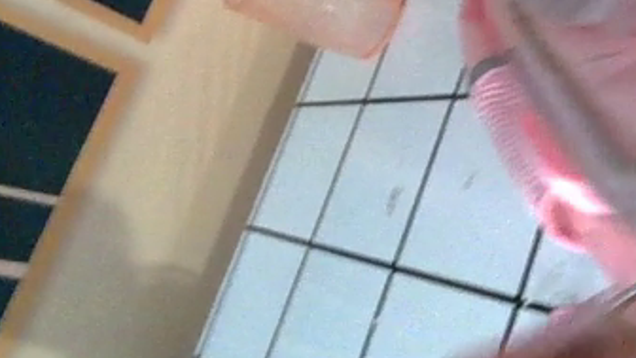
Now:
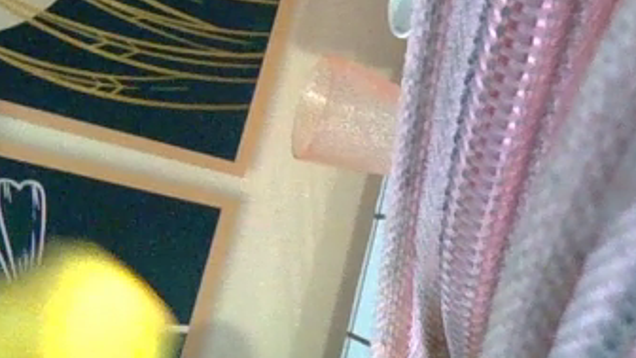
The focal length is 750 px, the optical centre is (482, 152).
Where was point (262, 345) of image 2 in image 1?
[141, 234]
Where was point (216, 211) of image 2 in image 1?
[112, 74]
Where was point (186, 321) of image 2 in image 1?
[56, 190]
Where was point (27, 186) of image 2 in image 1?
out of view
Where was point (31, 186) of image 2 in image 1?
out of view
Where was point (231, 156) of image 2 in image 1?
[139, 17]
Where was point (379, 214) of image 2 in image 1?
[301, 102]
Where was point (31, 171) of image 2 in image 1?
out of view
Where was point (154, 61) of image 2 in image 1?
out of view
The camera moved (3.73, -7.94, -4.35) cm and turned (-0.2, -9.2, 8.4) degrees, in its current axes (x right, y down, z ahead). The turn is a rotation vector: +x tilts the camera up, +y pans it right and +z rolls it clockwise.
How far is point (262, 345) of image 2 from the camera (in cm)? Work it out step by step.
Match in image 1: (141, 234)
Lens distortion: small
Corrected for the turn = (141, 234) rotated by (0.2, 9.2, -8.4) degrees = (291, 265)
Disparity in y = 265 - 345 = -80 px
Pixels from centre = 265 - 152 = 113 px
Depth = (focal length · move down - pixels from centre · move ahead) / disparity = (750 · (-7.94) - 113 · (-4.35)) / (-80) = (-5955 - (-491.55)) / (-80) = -5463.45 / (-80) = 68.3 cm
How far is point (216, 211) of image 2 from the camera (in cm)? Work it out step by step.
Match in image 1: (112, 74)
Lens distortion: small
Corrected for the turn = (112, 74) rotated by (0.2, 9.2, -8.4) degrees = (244, 119)
Disparity in y = 119 - 211 = -92 px
Pixels from centre = 119 - 152 = -33 px
Depth = (focal length · move down - pixels from centre · move ahead) / disparity = (750 · (-7.94) - (-33) · (-4.35)) / (-92) = (-5955 - 143.55) / (-92) = -6098.55 / (-92) = 66.3 cm
